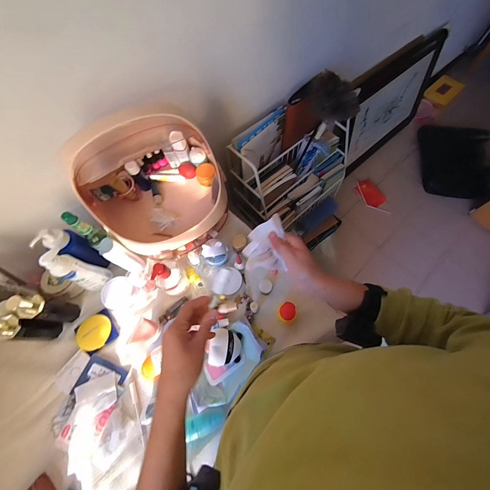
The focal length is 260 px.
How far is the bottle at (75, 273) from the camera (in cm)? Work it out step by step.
Opposite edges: (38, 259), (106, 283)
Real span: about 16.8 cm
Span in the image = sqrt((106 - 38)^2 + (283 - 259)^2) = 72 px
Distance = focal length * real span / span in the image = 260 * 16.8 / 72 = 60.7 cm
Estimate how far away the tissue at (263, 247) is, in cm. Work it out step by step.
Opposite edges: (276, 213), (276, 270)
Real span: about 9.7 cm
Span in the image = 270 - 213 = 57 px
Distance = focal length * real span / span in the image = 260 * 9.7 / 57 = 44.2 cm
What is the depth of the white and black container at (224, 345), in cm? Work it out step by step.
Opposite edges: (224, 328), (224, 366)
Real span: about 9.1 cm
Span in the image = 366 - 328 = 38 px
Distance = focal length * real span / span in the image = 260 * 9.1 / 38 = 62.3 cm
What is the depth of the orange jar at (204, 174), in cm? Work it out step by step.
Opposite edges: (205, 162), (205, 187)
Real span: about 6.5 cm
Span in the image = 187 - 162 = 25 px
Distance = focal length * real span / span in the image = 260 * 6.5 / 25 = 67.6 cm
